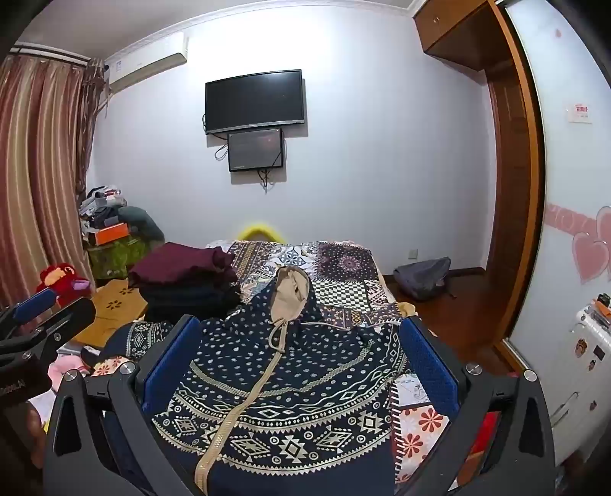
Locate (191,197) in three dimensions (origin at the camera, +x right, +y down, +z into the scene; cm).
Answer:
(-85.6, -44.4, 172.0)

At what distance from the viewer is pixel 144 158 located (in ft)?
5.245

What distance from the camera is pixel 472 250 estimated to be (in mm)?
1814

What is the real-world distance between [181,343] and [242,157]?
1669mm

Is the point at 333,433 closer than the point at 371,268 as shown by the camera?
Yes

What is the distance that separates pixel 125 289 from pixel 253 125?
1338 millimetres

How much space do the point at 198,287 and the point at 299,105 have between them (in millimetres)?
1445

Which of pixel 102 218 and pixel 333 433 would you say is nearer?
pixel 333 433

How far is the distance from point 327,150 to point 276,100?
52.4cm

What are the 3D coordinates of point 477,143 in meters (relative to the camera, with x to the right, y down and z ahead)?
(1.611, -0.978, 1.476)

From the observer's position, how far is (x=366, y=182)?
165.8 centimetres

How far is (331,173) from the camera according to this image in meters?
1.646

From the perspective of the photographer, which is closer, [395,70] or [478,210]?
[395,70]

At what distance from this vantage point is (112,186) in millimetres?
1596

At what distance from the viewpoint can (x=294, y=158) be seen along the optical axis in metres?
1.618

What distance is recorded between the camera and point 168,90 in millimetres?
1412

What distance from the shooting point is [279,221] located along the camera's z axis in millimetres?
1778

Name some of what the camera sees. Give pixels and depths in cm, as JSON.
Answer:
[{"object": "jacket", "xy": [290, 382], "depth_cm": 36.0}]
